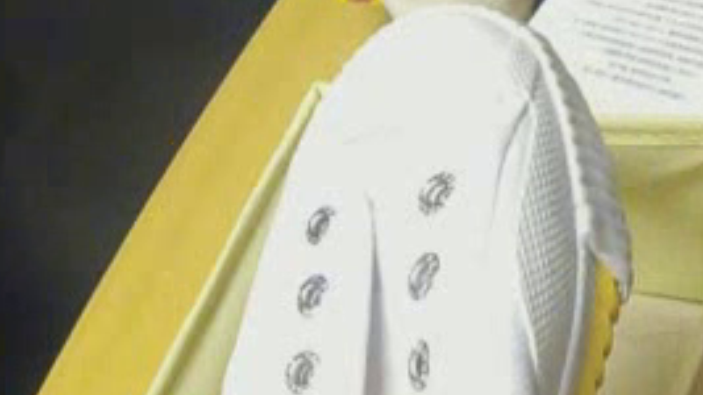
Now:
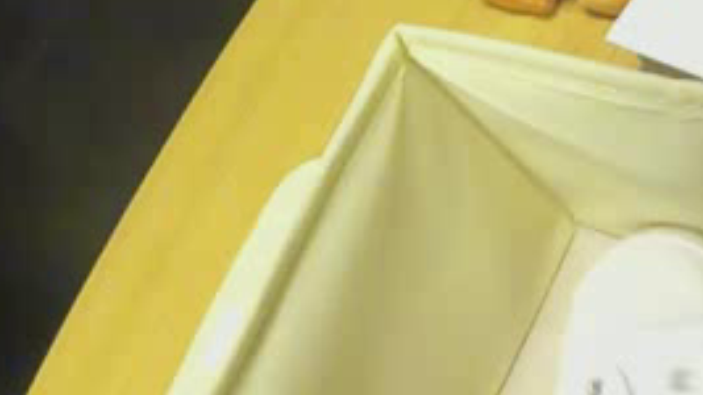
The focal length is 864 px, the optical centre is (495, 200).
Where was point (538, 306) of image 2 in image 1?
hidden
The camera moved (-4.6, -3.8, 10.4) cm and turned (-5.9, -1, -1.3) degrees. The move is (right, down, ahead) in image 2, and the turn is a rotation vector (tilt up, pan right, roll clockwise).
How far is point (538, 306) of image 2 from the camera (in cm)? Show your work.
Match in image 1: hidden, so can't triangulate
Depth by eye ≈ 37.1 cm
